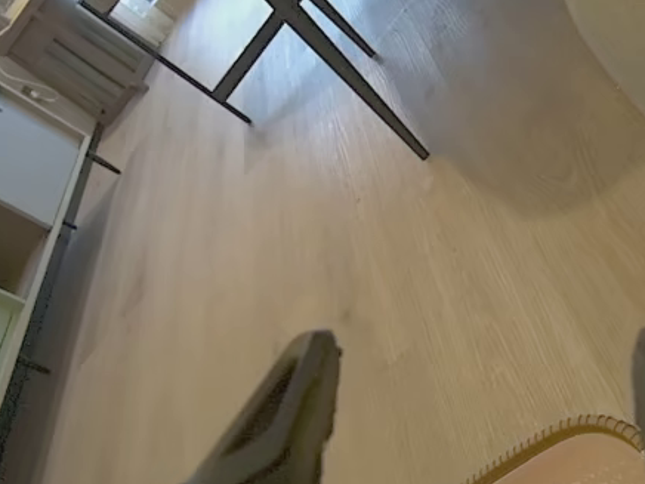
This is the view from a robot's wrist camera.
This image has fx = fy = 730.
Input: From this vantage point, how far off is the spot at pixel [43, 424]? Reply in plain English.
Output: It's 2.05 meters away.
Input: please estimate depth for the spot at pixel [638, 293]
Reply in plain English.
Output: 0.63 meters or so.
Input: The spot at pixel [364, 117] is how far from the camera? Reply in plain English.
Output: That's 1.39 meters.
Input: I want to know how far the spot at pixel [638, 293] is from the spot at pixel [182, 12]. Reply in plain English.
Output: Looks like 3.31 meters.
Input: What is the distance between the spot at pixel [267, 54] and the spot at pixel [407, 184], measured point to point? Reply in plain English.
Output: ~1.20 meters
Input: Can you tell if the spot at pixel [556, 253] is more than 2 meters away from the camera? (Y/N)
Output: N
